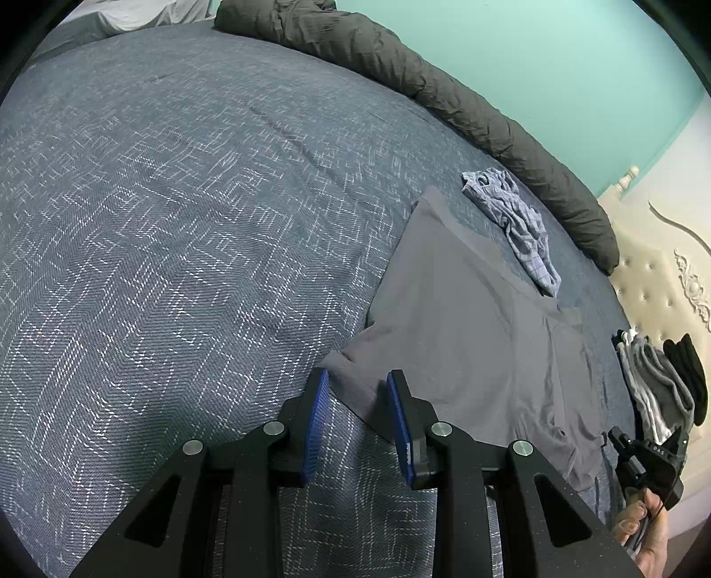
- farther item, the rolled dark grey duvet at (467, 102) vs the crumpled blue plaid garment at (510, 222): the rolled dark grey duvet
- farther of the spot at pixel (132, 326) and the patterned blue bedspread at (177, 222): the patterned blue bedspread at (177, 222)
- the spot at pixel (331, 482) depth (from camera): 95 millimeters
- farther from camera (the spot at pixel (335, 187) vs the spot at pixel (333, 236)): the spot at pixel (335, 187)
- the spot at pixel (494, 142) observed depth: 625 millimeters
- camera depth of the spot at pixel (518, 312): 229 millimeters
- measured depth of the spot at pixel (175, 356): 89 millimeters
